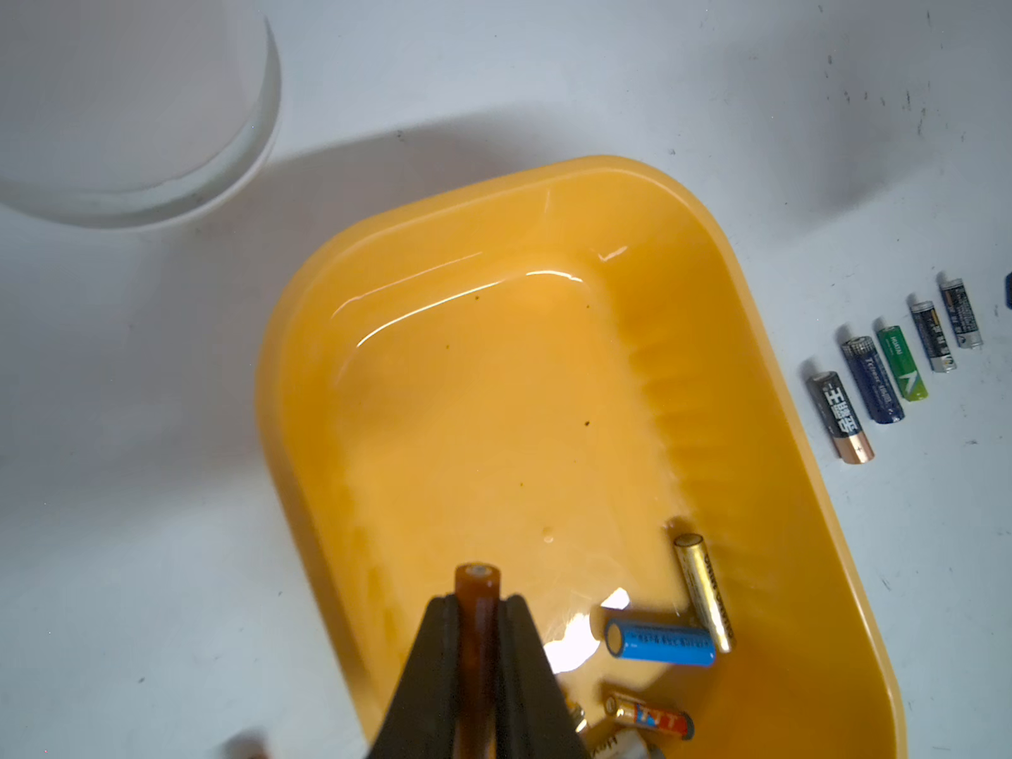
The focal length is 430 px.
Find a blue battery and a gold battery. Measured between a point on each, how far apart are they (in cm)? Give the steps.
Blue battery: pixel (659, 643), depth ~ 18.7 cm
Gold battery: pixel (703, 595), depth ~ 19.7 cm
Offset across the image ~ 2.9 cm
Depth offset = 19.7 - 18.7 = 1.0 cm
Distance = sqrt(offset across the image**2 + depth offset**2) = sqrt(2.9**2 + 1.0**2) = 3.1 cm
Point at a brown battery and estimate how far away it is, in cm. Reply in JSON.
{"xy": [476, 582], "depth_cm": 8.4}
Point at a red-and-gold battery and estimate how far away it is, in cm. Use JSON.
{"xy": [648, 715], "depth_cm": 18.6}
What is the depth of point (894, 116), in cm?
28.7
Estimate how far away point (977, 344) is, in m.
0.276
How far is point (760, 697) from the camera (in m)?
0.192
